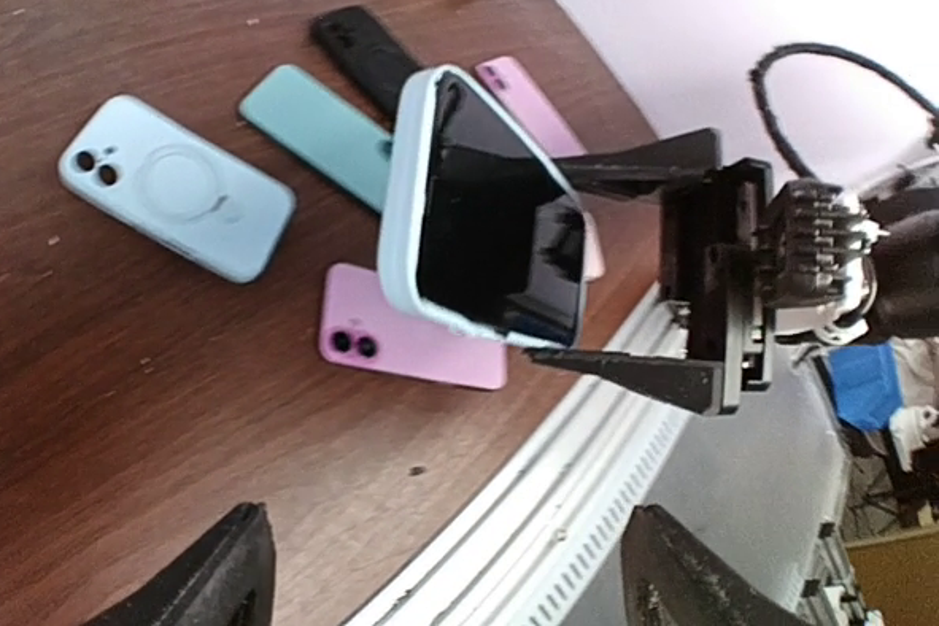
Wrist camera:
Teleop check: in the wrist view, should I jog up or down to line up with the teal phone at x=291, y=108, and how far? Report lengths in mm. Number only. Count up as positive.
Answer: 33
Please say if the teal phone at x=291, y=108 is on the left or right of the tool.
Answer: left
Need the left-right offset of the magenta phone at x=369, y=336 wrt the fingertips. Report lengths in mm. Number only. Count left as positive.
Answer: 54
How far forward until the jaws are level with the magenta phone at x=369, y=336? Report lengths in mm. Number only.
Answer: 236
